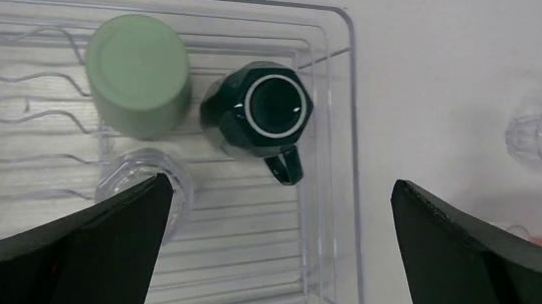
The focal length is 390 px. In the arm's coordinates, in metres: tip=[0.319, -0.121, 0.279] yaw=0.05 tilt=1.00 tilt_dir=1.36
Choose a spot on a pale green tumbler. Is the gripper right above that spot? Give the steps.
Pale green tumbler: pixel (136, 60)
Spot straight below the gripper: (194, 172)
Offset right in the image ≈ -0.056 m
Offset up in the image ≈ 0.070 m
Image right, in the arm's axes = (cos(yaw), sin(yaw)) = (cos(0.05), sin(0.05)) = (0.999, 0.050)
Image up, in the arm's axes = (-sin(yaw), cos(yaw)) = (-0.050, 0.999)
Move = offset right × image right + offset up × image up = -0.056 × (0.999, 0.050) + 0.070 × (-0.050, 0.999) = (-0.059, 0.067) m
New position = tip + move = (0.319, -0.121) + (-0.059, 0.067) = (0.260, -0.054) m
Distance to move = √((-0.059)² + 0.067²) = 0.089 m
Lined up (within 0.02 m)? 0.089 ≥ 0.02, so no
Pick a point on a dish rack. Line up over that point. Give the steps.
Dish rack: pixel (256, 282)
Spot straight below the gripper: (194, 172)
Offset right in the image ≈ 0.067 m
Offset up in the image ≈ -0.118 m
Image right, in the arm's axes = (cos(yaw), sin(yaw)) = (cos(0.05), sin(0.05)) = (0.999, 0.050)
Image up, in the arm's axes = (-sin(yaw), cos(yaw)) = (-0.050, 0.999)
Move = offset right × image right + offset up × image up = 0.067 × (0.999, 0.050) + (-0.118) × (-0.050, 0.999) = (0.073, -0.115) m
New position = tip + move = (0.319, -0.121) + (0.073, -0.115) = (0.392, -0.236) m
Distance to move = √(0.073² + (-0.115)²) = 0.136 m
Lined up already (within 0.02 m)? 0.136 ≥ 0.02, so no
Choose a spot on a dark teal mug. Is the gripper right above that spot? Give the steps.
Dark teal mug: pixel (256, 112)
Spot straight below the gripper: (194, 172)
Offset right in the image ≈ 0.025 m
Offset up in the image ≈ 0.046 m
Image right, in the arm's axes = (cos(yaw), sin(yaw)) = (cos(0.05), sin(0.05)) = (0.999, 0.050)
Image up, in the arm's axes = (-sin(yaw), cos(yaw)) = (-0.050, 0.999)
Move = offset right × image right + offset up × image up = 0.025 × (0.999, 0.050) + 0.046 × (-0.050, 0.999) = (0.023, 0.047) m
New position = tip + move = (0.319, -0.121) + (0.023, 0.047) = (0.342, -0.074) m
Distance to move = √(0.023² + 0.047²) = 0.052 m
Lined up (within 0.02 m)? 0.052 ≥ 0.02, so no
